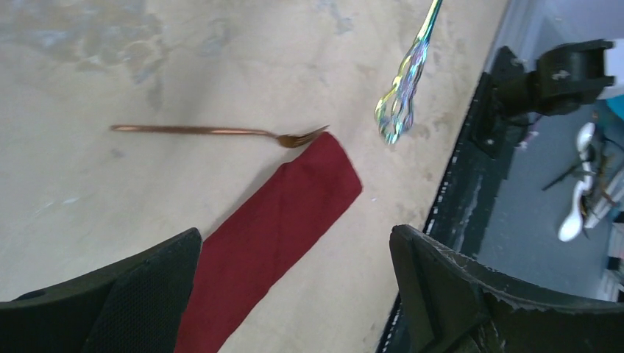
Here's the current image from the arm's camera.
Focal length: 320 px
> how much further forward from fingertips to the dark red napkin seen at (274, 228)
97 millimetres.
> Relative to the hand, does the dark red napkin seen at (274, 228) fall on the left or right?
Left.
